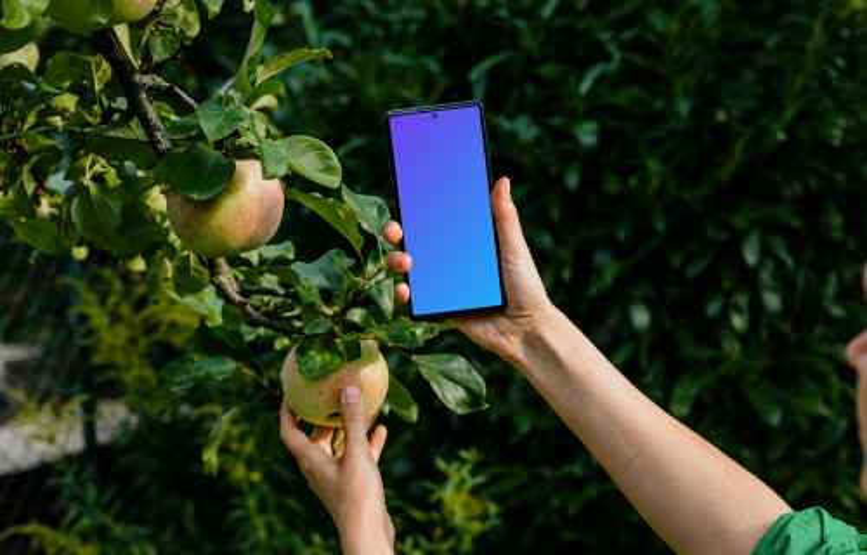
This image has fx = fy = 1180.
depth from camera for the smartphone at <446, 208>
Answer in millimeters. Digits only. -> 920
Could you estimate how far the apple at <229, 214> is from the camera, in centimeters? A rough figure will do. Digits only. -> 77
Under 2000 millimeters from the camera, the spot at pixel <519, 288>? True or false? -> true
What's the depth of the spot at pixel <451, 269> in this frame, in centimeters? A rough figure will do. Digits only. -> 92
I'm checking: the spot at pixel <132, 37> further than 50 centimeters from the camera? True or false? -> true
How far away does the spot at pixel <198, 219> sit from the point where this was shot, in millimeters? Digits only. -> 771
